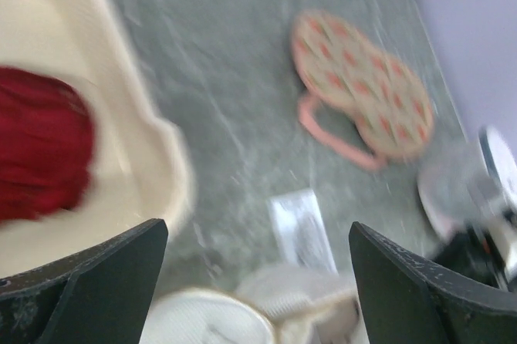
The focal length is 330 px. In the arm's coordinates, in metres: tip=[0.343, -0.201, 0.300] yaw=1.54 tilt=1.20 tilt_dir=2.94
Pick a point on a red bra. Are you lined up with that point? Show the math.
Red bra: pixel (10, 146)
Spot straight below the gripper: (168, 260)
Offset right in the picture ≈ -0.168 m
Offset up in the picture ≈ 0.101 m
Picture right, in the arm's axes = (cos(yaw), sin(yaw)) = (cos(1.54), sin(1.54)) = (0.031, 1.000)
Picture up, in the arm's axes = (-sin(yaw), cos(yaw)) = (-1.000, 0.031)
Move = offset right · picture right + offset up · picture up = -0.168 · (0.031, 1.000) + 0.101 · (-1.000, 0.031) = (-0.106, -0.165) m
New position = tip + move = (0.343, -0.201) + (-0.106, -0.165) = (0.237, -0.366) m
Length of the move = √((-0.106)² + (-0.165)²) = 0.196 m
Lined up (within 0.02 m)? 0.196 ≥ 0.02, so no
